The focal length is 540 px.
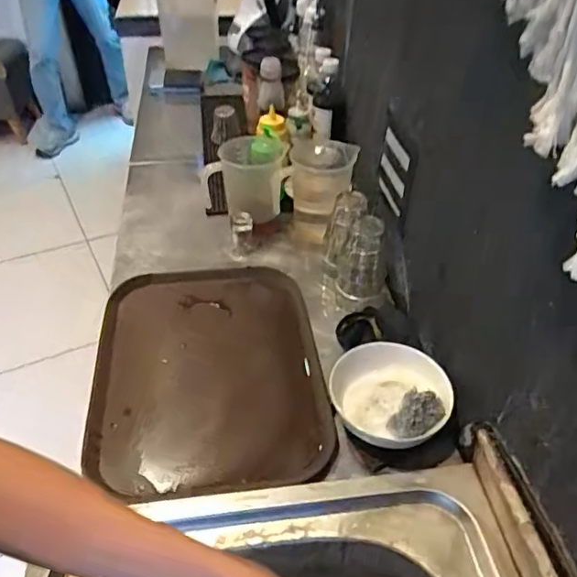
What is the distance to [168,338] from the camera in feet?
2.70

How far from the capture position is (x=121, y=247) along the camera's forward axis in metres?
0.93

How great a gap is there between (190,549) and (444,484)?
333mm

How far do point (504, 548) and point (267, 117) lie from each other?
0.81 m

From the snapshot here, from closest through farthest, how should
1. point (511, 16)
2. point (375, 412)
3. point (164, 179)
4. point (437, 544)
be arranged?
point (511, 16)
point (437, 544)
point (375, 412)
point (164, 179)

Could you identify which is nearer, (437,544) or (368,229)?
(437,544)

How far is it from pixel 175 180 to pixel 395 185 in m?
0.57

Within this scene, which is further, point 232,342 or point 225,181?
point 225,181

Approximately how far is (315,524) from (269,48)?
101.8 cm

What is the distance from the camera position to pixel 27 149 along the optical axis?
262.1 centimetres

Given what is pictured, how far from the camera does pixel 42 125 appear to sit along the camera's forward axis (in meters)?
2.56

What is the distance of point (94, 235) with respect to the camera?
2.19 metres

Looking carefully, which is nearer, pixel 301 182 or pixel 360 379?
pixel 360 379

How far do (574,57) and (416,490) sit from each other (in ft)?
1.52

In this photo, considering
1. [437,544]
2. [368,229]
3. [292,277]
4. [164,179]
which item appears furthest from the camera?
[164,179]

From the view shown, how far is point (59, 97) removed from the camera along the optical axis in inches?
99.72

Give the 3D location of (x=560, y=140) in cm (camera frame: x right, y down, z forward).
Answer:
(16.5, -9.0, 32.5)

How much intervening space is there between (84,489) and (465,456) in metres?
0.46

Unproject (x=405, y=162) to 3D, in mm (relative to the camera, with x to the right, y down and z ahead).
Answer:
(169, -182, 775)

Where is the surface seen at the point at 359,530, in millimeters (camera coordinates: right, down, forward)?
(77, 263, 581)

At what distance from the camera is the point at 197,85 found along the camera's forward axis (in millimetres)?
1434

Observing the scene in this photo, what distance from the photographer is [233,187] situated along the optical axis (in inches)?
38.08

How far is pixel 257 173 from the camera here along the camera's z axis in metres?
0.90
